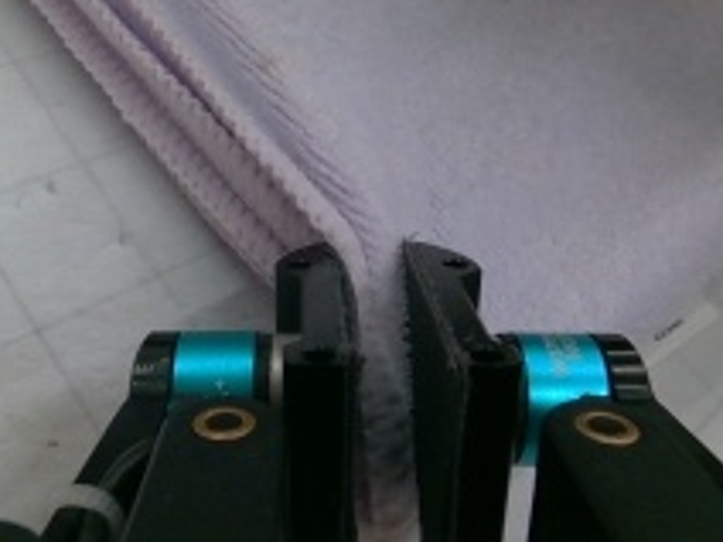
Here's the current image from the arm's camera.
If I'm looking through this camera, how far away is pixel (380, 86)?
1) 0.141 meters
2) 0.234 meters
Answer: 1
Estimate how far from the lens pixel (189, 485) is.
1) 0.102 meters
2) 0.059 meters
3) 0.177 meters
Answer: 2
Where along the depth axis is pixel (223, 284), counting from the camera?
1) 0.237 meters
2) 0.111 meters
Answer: 2
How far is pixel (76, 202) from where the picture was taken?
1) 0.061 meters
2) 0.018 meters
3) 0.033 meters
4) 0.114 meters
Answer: 4
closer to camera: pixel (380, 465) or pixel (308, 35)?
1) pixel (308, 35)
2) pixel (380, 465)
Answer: 2
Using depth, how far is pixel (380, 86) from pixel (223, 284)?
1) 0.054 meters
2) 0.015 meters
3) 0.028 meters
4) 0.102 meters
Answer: 1
